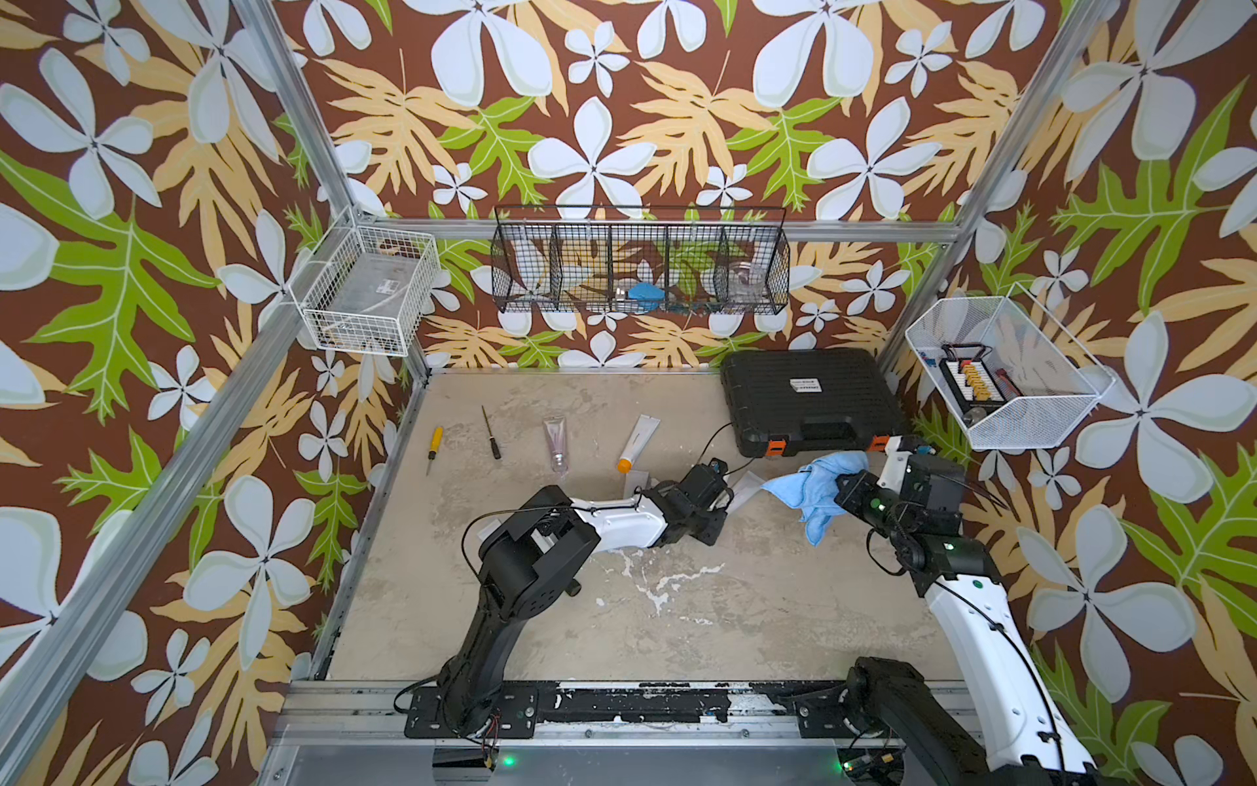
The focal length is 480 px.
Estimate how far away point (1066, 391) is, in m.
0.721
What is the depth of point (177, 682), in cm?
57.3
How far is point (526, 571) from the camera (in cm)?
52.4
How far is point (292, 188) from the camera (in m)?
0.803
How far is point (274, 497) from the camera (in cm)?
73.8
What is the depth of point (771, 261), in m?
0.988
